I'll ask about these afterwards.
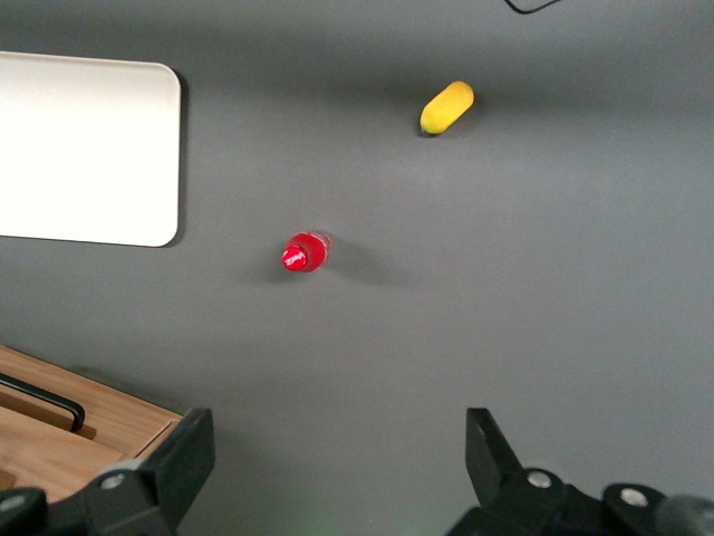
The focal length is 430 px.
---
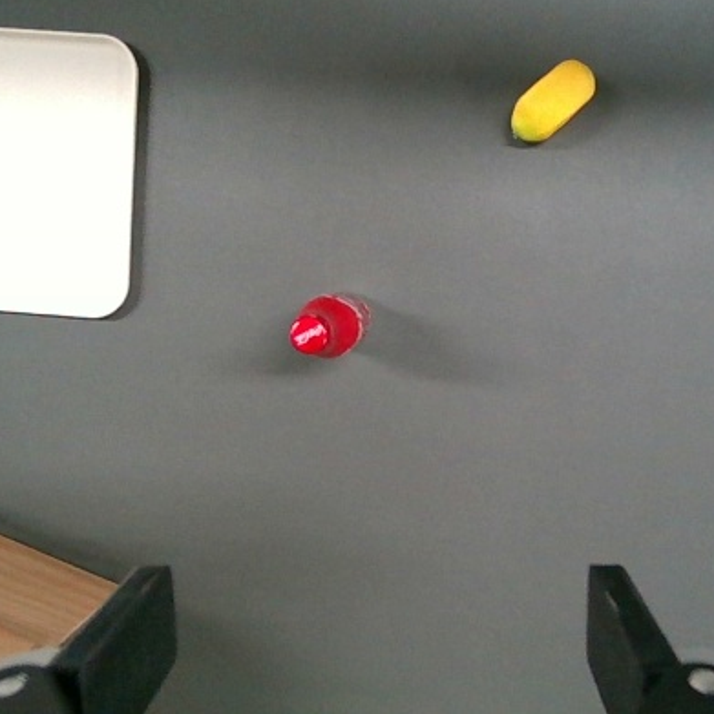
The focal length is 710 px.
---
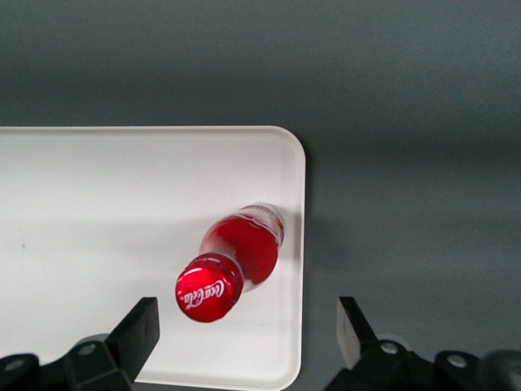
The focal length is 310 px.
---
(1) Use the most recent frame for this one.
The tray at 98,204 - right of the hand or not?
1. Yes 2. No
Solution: 2. No
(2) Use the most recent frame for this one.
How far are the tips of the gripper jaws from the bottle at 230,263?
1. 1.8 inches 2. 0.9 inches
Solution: 2. 0.9 inches
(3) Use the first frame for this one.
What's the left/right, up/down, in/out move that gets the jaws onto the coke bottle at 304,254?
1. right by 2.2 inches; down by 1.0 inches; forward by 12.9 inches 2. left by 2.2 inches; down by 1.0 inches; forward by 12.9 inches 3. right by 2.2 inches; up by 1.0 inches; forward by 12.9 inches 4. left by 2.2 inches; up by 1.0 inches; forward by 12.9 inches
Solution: 4. left by 2.2 inches; up by 1.0 inches; forward by 12.9 inches
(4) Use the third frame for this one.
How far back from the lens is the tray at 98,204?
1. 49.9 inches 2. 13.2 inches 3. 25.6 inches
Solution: 2. 13.2 inches
